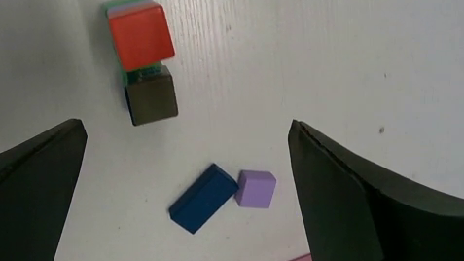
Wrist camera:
### Left or right: which way does the loose light purple cube located at (256, 189) travel to reach the red cube located at (140, 34) in this shot?
(1) left (2) right
(1)

### Assuming the red cube located at (140, 34) stays put, should the loose dark blue block located at (202, 199) be carried down or up in the picture to reach it?
(1) up (2) down
(1)

### To bring the grey-brown cube located at (153, 96) over to the red cube located at (140, 34), does the robot need to move it down or up in the image?
(1) down (2) up
(2)

### Gripper needs clearance from the grey-brown cube located at (153, 96). Right or left?
(1) left (2) right
(2)

### If the gripper moves 4 inches forward, will its fingertips undershoot the grey-brown cube located at (153, 96)?
(1) No (2) Yes
(1)

### What depth direction, closer to the camera or farther from it, takes the loose dark blue block located at (202, 199) to the red cube located at (140, 34)?
(1) closer (2) farther
(1)

### Is the red cube located at (140, 34) a place that the loose light purple cube located at (256, 189) reaches by moving closer to the camera or farther from the camera?
(1) farther (2) closer
(2)

### In the wrist camera image, which vertical direction is the red cube located at (140, 34) from the loose light purple cube located at (256, 189)? Choose down or up.
(1) down (2) up
(2)

